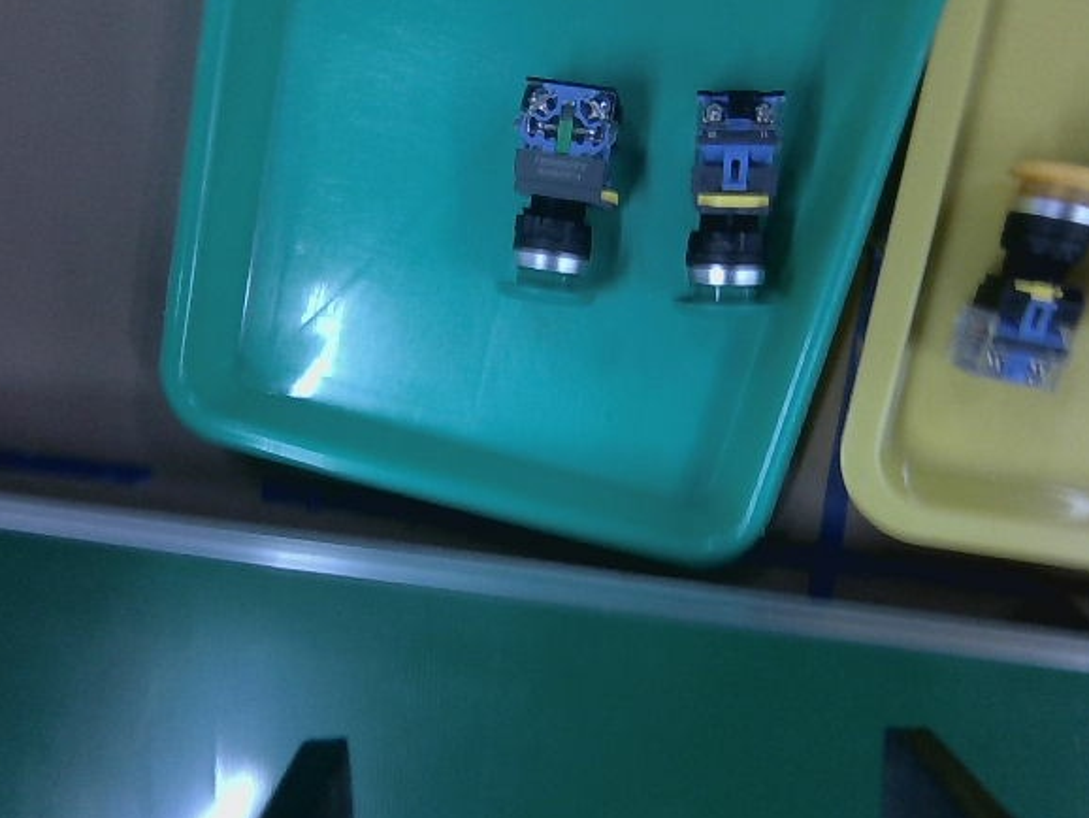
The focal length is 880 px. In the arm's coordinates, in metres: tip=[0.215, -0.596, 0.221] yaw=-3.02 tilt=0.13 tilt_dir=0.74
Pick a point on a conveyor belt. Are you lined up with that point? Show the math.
Conveyor belt: at (225, 805)
Where the gripper would land: (630, 479)
Gap right in the image ≈ -0.162 m
Gap up in the image ≈ -0.121 m
Image right, in the arm's axes = (cos(yaw), sin(yaw)) = (cos(-3.02), sin(-3.02)) = (-0.993, -0.121)
Image up, in the arm's axes = (-sin(yaw), cos(yaw)) = (0.121, -0.993)
Move = gap right × image right + gap up × image up = -0.162 × (-0.993, -0.121) + (-0.121) × (0.121, -0.993) = (0.146, 0.140) m
Goal = tip + move = (0.215, -0.596) + (0.146, 0.140) = (0.361, -0.456) m
Length of the move = √(0.146² + 0.140²) = 0.202 m
Lined up (within 0.02 m)? 0.202 ≥ 0.02, so no
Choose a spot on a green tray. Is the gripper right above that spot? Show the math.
Green tray: at (326, 345)
Where the gripper would land: (630, 479)
Gap right in the image ≈ -0.127 m
Gap up in the image ≈ 0.059 m
Image right, in the arm's axes = (cos(yaw), sin(yaw)) = (cos(-3.02), sin(-3.02)) = (-0.993, -0.121)
Image up, in the arm's axes = (-sin(yaw), cos(yaw)) = (0.121, -0.993)
Move = gap right × image right + gap up × image up = -0.127 × (-0.993, -0.121) + 0.059 × (0.121, -0.993) = (0.133, -0.043) m
Goal = tip + move = (0.215, -0.596) + (0.133, -0.043) = (0.348, -0.639) m
Length of the move = √(0.133² + (-0.043)²) = 0.140 m
Lined up (within 0.02 m)? 0.140 ≥ 0.02, so no
